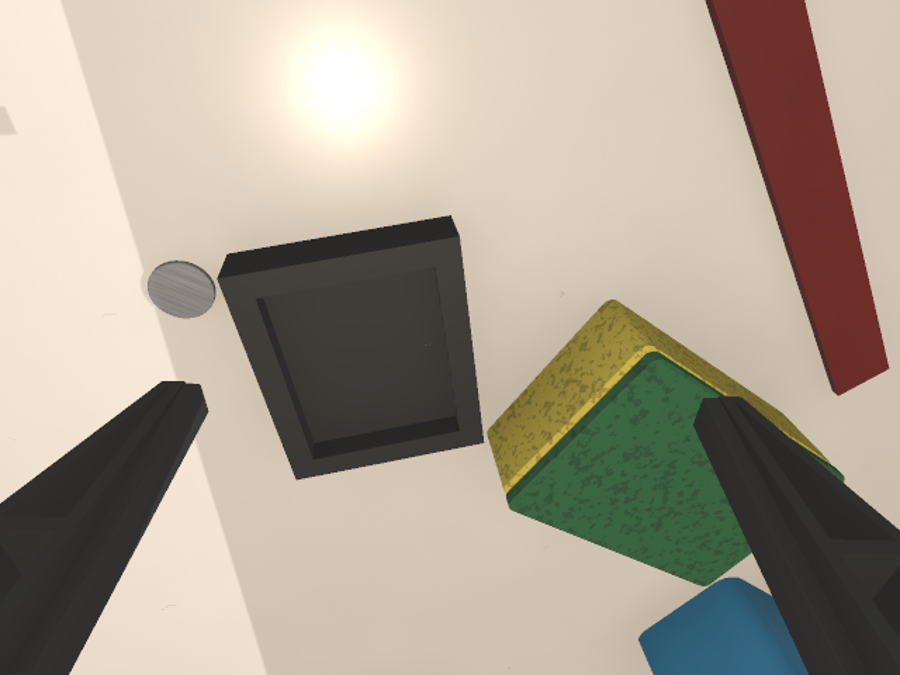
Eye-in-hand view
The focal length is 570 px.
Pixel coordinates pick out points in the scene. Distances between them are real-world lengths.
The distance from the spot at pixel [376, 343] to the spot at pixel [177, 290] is 6 centimeters.
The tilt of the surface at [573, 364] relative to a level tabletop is 90°.
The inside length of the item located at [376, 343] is 6 centimeters.
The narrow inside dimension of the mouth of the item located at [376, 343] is 5 centimeters.
